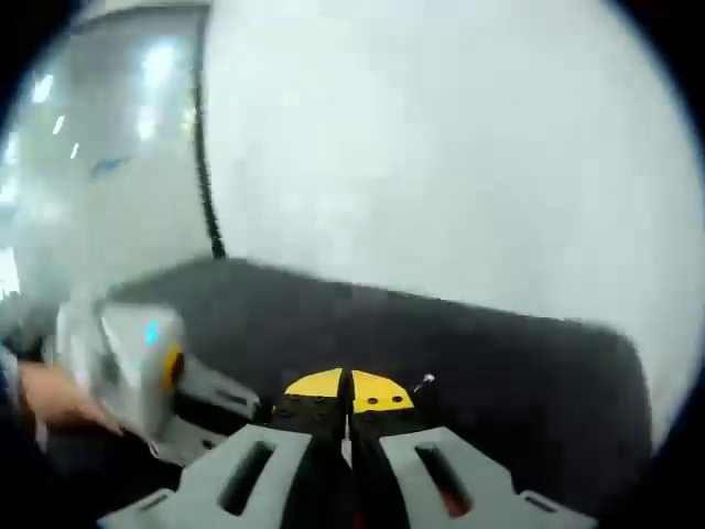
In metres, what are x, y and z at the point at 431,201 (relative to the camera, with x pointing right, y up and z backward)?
(0.120, 0.093, -0.322)

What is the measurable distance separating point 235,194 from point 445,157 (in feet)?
2.17

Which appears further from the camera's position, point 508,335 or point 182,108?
point 182,108

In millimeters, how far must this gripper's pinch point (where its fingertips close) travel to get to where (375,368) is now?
124

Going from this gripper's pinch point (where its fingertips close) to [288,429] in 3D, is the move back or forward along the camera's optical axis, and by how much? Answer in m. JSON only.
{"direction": "back", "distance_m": 0.070}

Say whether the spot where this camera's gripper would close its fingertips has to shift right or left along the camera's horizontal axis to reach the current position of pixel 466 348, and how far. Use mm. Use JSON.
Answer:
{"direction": "right", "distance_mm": 127}

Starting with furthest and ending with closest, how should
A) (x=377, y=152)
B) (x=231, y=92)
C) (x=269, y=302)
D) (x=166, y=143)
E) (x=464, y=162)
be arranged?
(x=166, y=143) > (x=231, y=92) > (x=269, y=302) > (x=377, y=152) > (x=464, y=162)

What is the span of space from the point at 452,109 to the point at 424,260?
0.782 ft

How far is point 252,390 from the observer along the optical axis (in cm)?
21.0

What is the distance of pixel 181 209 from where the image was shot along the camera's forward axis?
0.76m

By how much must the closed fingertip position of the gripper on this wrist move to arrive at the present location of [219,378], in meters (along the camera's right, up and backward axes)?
(-0.112, -0.034, -0.017)

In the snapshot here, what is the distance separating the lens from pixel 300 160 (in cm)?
45.7

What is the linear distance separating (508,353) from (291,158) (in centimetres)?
53.3

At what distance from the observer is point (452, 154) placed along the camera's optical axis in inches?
10.93

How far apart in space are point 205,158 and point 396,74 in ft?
2.81

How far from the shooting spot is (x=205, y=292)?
0.50 meters

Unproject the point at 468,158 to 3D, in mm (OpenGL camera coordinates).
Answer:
(162, 144, -265)

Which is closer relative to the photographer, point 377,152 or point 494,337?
point 494,337

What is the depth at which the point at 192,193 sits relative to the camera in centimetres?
78.3

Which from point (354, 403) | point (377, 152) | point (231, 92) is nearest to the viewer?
point (354, 403)

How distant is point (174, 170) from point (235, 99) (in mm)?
407

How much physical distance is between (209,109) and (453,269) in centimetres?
103.4

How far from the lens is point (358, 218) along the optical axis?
41.5 cm

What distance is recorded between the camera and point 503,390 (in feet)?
0.54

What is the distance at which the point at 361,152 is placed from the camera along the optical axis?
0.36m

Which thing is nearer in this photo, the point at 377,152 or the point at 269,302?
the point at 377,152

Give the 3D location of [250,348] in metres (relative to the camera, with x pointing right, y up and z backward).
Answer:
(-0.136, -0.116, -0.284)
